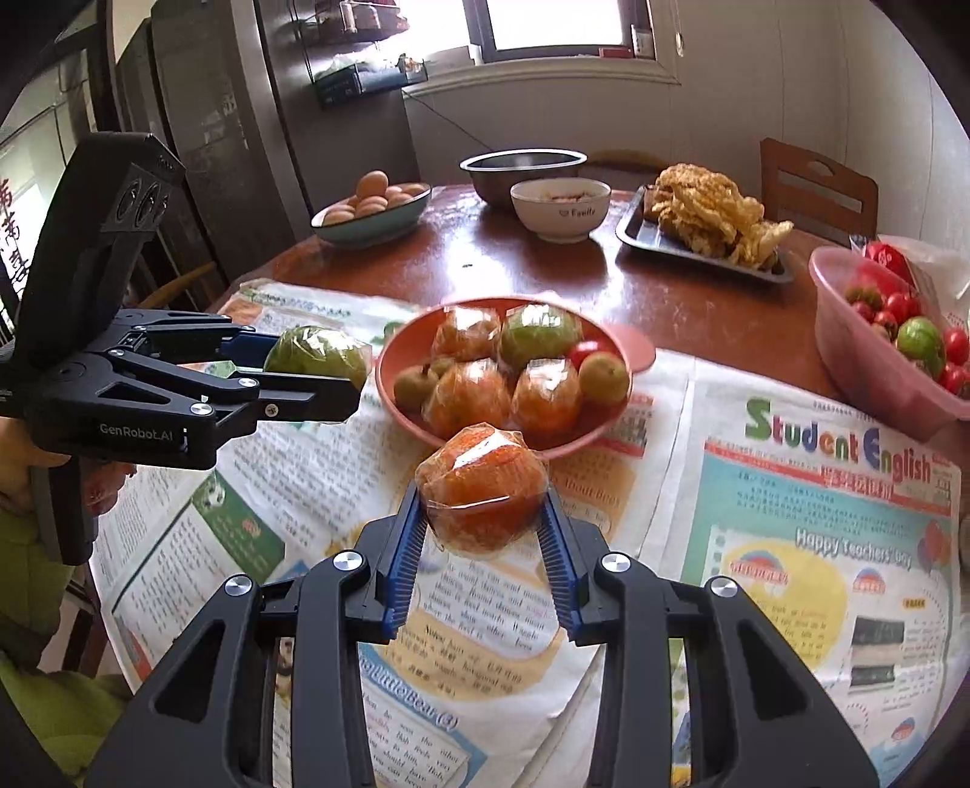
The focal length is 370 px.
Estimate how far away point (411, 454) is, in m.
0.208
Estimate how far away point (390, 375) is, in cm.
22.7
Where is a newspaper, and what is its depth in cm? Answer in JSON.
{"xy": [483, 652], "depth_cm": 12.9}
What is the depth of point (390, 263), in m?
0.408
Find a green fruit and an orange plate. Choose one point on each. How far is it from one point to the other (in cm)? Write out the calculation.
Green fruit: at (604, 379), depth ≈ 17.3 cm
Orange plate: at (409, 346), depth ≈ 24.9 cm
Gap across the image ≈ 11.2 cm
Depth gap = 24.9 - 17.3 = 7.6 cm
Distance = √(gap across the image² + depth gap²) = √(11.2² + 7.6²) = 13.5 cm
